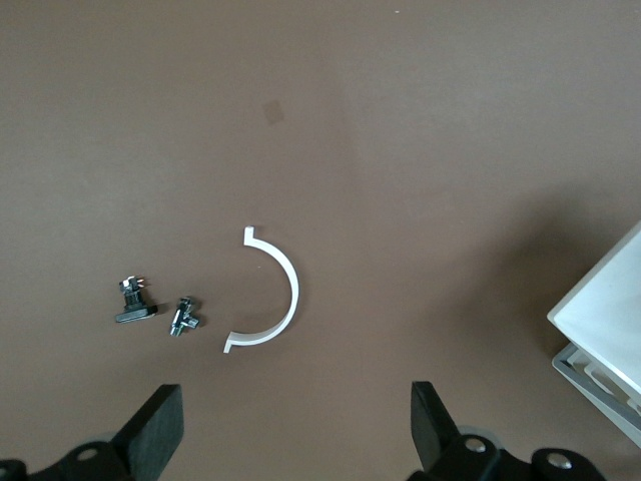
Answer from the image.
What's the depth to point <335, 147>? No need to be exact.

The depth is 55 centimetres.

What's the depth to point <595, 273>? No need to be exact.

The depth is 38 centimetres.

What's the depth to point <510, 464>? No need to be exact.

The depth is 10 centimetres.

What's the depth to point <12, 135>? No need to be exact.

The depth is 55 centimetres.

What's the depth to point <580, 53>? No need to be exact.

The depth is 53 centimetres.

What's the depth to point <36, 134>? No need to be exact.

The depth is 55 centimetres.

